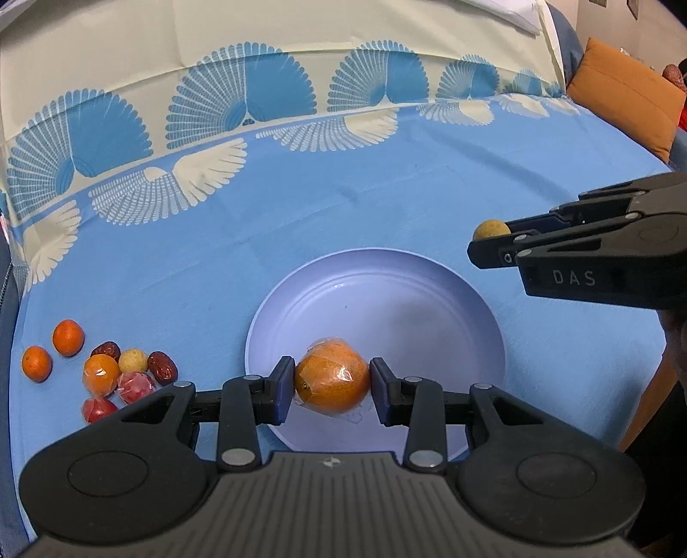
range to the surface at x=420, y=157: 46 centimetres
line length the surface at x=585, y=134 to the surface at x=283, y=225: 91 centimetres
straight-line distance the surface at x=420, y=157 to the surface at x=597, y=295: 43 centimetres
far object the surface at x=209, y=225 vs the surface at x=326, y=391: the surface at x=209, y=225
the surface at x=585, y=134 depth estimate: 63 centimetres
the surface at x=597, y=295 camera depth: 8 centimetres
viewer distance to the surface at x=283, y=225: 36 centimetres
